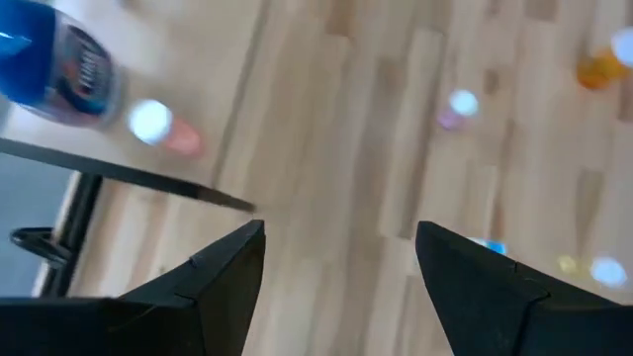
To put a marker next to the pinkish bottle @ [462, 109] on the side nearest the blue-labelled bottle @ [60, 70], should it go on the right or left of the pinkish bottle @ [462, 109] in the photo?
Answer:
left
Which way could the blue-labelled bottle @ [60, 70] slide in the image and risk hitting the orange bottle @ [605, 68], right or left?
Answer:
right
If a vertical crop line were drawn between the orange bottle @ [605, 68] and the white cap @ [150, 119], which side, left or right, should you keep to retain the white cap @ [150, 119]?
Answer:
left
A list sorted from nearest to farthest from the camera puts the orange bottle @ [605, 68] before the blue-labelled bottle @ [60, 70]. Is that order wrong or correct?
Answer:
wrong
